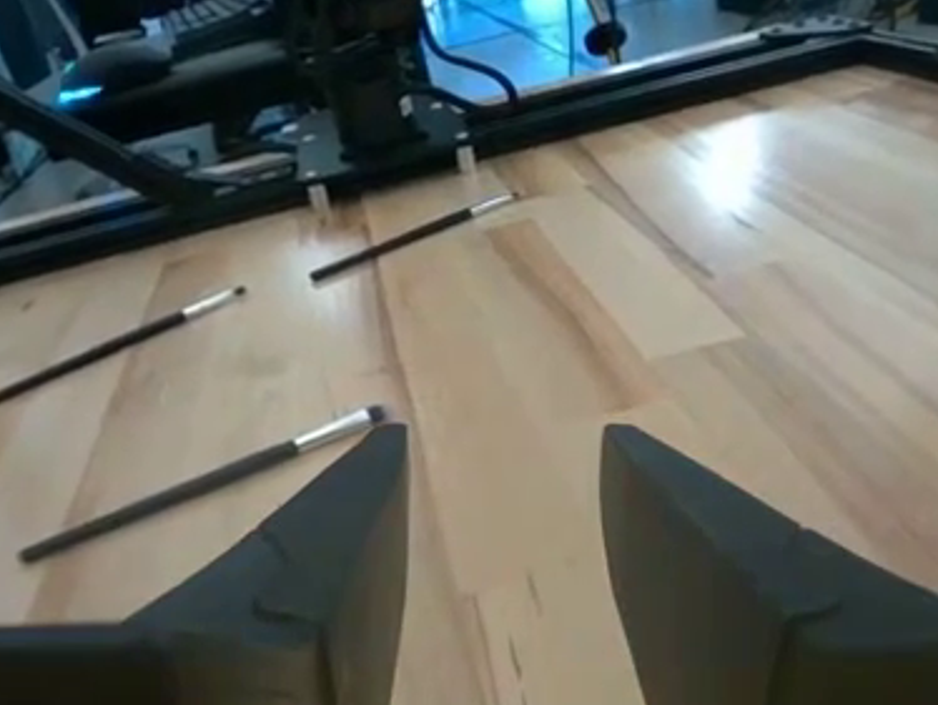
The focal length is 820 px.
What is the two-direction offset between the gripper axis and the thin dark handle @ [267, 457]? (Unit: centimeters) 7 left, 10 down
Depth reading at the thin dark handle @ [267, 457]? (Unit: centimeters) 31
